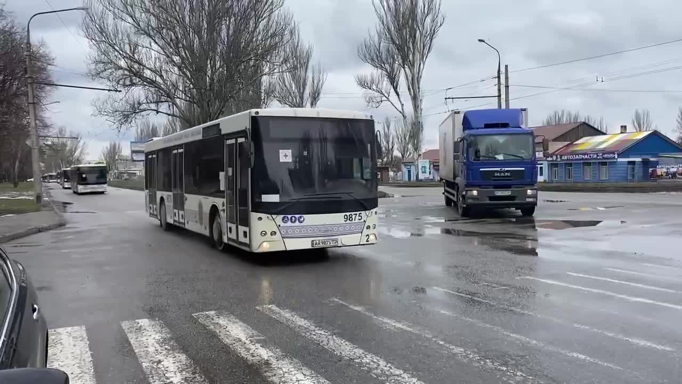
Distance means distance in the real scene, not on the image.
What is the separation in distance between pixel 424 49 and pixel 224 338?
45.4m

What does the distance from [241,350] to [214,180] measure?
731cm

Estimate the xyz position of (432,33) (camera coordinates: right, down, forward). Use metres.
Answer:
(7.69, -13.30, 47.88)

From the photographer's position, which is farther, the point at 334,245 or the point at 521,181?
the point at 521,181

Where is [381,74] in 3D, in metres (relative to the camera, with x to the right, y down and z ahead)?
(3.72, -10.66, 51.84)

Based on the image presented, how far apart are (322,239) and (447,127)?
49.9 ft

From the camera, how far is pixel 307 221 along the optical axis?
33.7 feet

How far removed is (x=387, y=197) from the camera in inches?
1423

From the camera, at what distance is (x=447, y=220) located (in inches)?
757

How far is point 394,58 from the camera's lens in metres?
49.7

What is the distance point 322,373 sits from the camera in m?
4.64

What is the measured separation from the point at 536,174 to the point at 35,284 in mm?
15228

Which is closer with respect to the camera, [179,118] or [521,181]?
[521,181]

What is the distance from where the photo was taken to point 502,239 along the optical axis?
13734 mm

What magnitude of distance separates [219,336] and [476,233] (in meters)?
10.3

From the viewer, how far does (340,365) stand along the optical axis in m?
4.84

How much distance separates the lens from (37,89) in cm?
3638

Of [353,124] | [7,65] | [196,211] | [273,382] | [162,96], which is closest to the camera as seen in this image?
[273,382]

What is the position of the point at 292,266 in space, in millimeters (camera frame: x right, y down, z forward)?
(-896, 1366, 10445)

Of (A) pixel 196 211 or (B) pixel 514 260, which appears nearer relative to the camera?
(B) pixel 514 260

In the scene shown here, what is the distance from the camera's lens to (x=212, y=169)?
12.4m

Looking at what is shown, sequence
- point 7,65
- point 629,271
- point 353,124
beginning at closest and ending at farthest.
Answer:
1. point 629,271
2. point 353,124
3. point 7,65

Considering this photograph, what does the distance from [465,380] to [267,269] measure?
6254 mm
